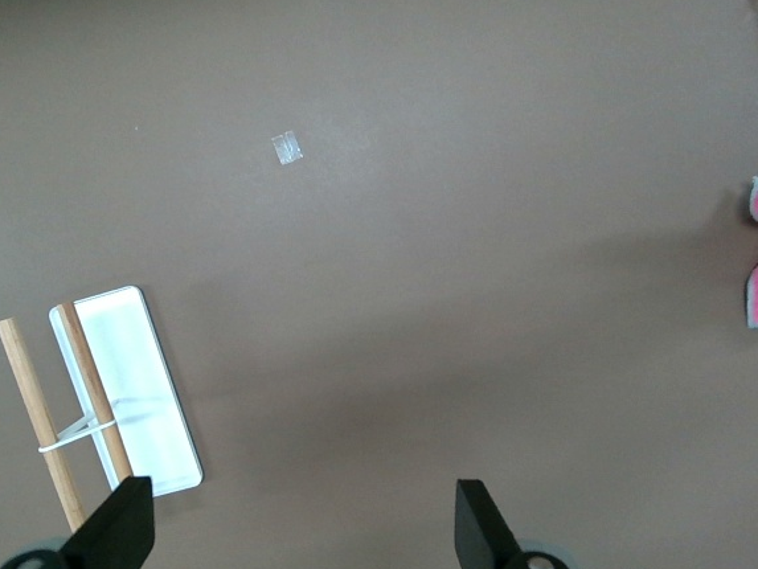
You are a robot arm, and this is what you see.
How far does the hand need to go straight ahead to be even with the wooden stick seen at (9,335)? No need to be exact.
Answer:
Around 225 millimetres.
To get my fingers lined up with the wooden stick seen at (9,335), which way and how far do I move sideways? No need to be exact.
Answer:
Left 241 millimetres.
